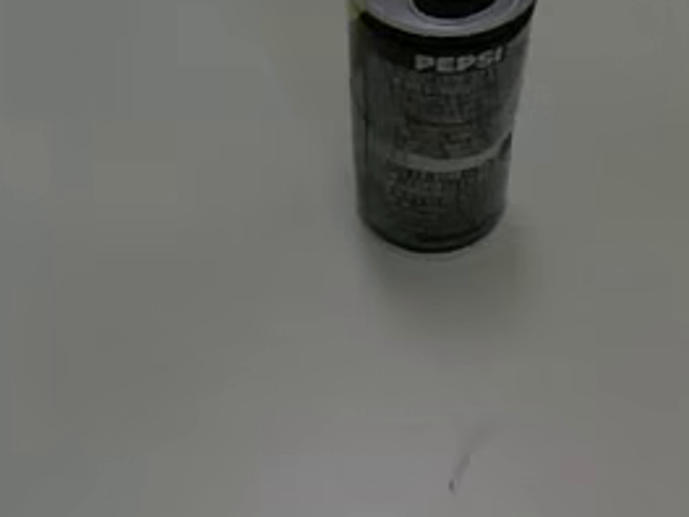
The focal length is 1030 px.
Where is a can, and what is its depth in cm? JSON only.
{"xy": [439, 22], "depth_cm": 26.3}
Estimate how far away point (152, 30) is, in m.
0.393
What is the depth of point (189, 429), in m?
0.303
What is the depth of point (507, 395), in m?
0.314
